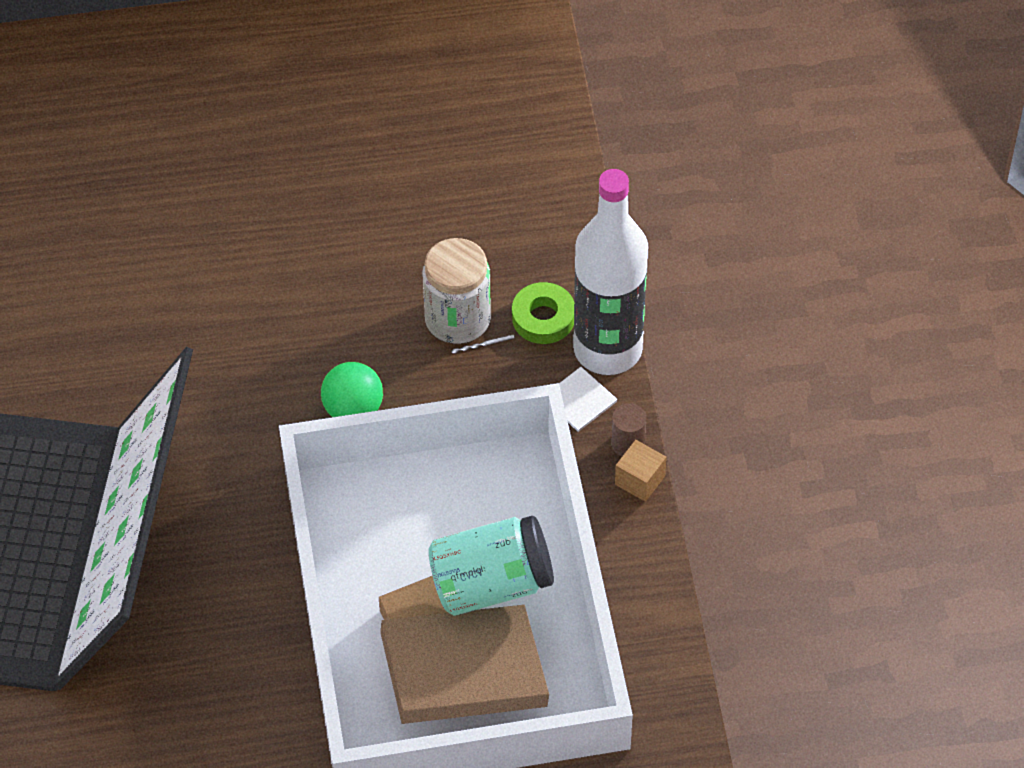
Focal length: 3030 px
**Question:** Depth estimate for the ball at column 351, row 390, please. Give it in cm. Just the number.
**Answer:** 324

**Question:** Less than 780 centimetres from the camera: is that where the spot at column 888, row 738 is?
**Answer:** yes

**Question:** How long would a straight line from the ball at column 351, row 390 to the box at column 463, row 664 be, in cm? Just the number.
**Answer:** 35

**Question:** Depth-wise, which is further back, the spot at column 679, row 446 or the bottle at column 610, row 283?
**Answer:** spot at column 679, row 446

